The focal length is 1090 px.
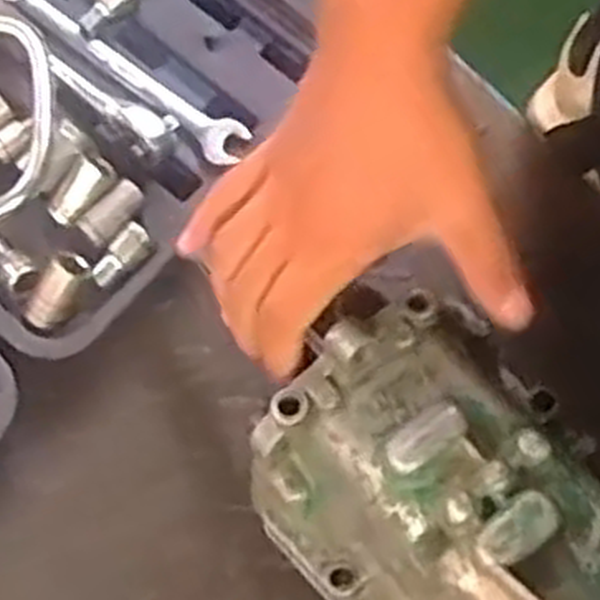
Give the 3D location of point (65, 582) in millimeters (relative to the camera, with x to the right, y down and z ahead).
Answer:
(-128, 154, 607)

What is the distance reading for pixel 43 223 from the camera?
0.627 meters

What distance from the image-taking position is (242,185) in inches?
18.57

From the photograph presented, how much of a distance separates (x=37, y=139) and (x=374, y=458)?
0.994 feet

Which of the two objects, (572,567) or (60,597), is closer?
(572,567)

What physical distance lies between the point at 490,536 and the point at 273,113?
1.108 ft

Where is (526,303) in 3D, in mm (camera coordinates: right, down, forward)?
(92, 1, 448)

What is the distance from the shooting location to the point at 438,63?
1.342ft

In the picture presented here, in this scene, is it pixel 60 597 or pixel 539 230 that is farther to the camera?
pixel 539 230

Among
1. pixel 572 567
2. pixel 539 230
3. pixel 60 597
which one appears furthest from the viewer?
pixel 539 230

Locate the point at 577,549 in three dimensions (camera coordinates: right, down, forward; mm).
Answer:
(102, 91, 413)

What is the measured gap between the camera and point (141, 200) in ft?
2.054

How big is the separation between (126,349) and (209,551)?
12.2 cm

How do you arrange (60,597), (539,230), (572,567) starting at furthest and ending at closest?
(539,230) > (60,597) > (572,567)

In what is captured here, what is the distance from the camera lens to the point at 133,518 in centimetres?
61.9

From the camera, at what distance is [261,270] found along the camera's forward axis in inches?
18.02

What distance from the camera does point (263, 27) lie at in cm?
67.9

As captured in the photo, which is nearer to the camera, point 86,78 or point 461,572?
point 461,572

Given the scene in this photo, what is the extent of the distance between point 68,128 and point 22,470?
0.196 m

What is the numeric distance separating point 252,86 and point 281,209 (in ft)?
0.796

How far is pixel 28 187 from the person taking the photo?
23.96 inches

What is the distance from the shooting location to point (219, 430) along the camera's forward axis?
2.074 ft

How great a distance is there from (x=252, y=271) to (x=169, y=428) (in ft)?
0.636
